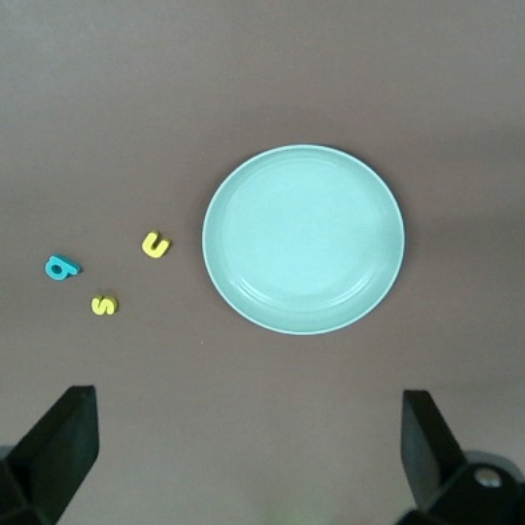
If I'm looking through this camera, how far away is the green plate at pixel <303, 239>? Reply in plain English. From where the picture was taken, the green plate at pixel <303, 239> is about 530 mm away.
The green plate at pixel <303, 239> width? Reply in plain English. The green plate at pixel <303, 239> is roughly 199 mm across.
